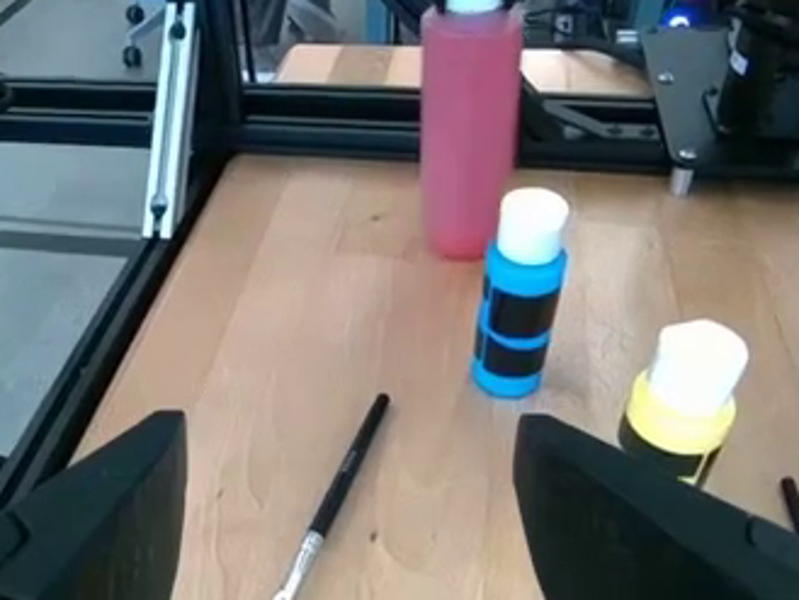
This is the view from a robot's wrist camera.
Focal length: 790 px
Input: Moving the blue bottle at (528,258) away from the photo's centre by pushing: which side is the pusher on, right or left?
Output: left
Input: Suppose someone pokes the blue bottle at (528,258) so it slides right in the picture; does it go away from the centre or toward the centre of the frame?
Output: away from the centre
